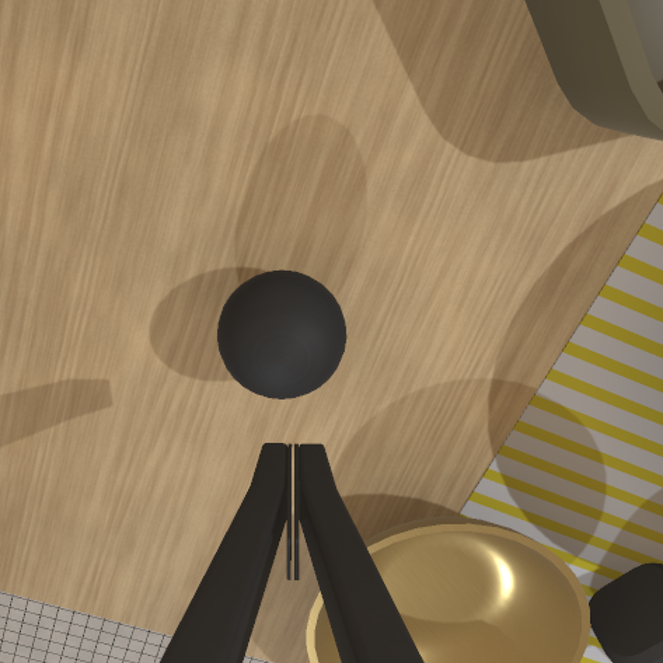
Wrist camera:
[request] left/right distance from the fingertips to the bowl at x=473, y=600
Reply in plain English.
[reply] Relative to the jaws, the side-to-side position of the bowl is 7.3 cm right.
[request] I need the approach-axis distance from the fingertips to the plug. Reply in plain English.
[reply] The forward offset of the plug from the gripper's fingertips along the tool axis is 4.9 cm.
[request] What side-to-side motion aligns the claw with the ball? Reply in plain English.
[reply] The left-right offset of the ball with respect to the end effector is 0.3 cm left.
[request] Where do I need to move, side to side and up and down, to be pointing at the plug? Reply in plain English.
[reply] Relative to where the gripper currently aims, the plug lies 12.9 cm right and 9.7 cm down.
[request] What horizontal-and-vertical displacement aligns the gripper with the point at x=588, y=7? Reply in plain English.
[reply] To face the point at x=588, y=7 head-on, the hand should translate 6.6 cm right and 9.9 cm up.
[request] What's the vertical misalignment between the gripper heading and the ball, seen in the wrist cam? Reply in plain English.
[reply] In end-effector coordinates, the vertical delta from the gripper's pointing axis to the ball is 1.7 cm up.
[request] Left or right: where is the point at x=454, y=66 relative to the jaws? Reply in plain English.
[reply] The point at x=454, y=66 lies to the gripper's right.
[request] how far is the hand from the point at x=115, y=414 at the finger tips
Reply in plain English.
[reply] The point at x=115, y=414 is located 10.3 cm from the end effector's fingertips.
